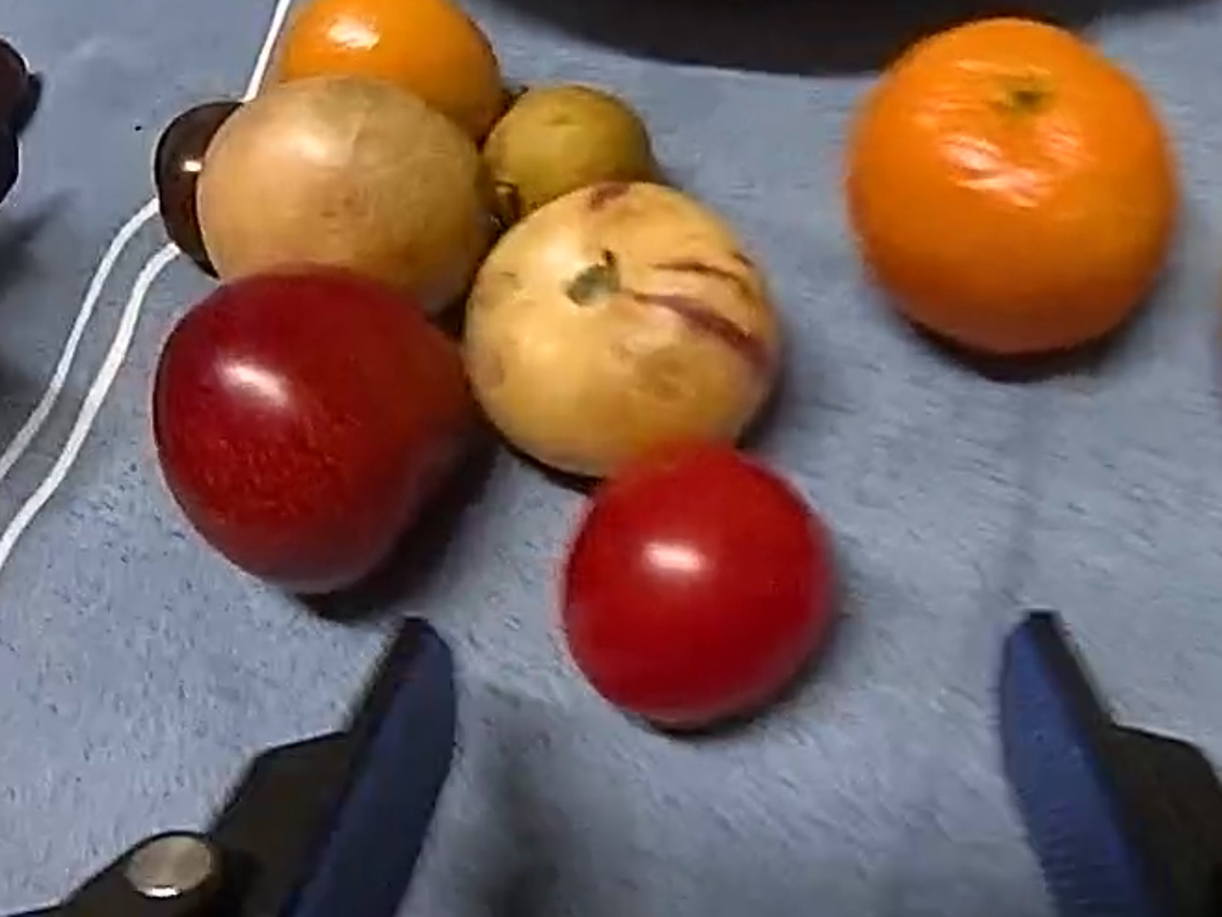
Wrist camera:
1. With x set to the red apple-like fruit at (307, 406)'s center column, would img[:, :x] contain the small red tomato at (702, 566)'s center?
No
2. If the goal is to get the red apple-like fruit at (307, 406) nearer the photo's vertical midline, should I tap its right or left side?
Left
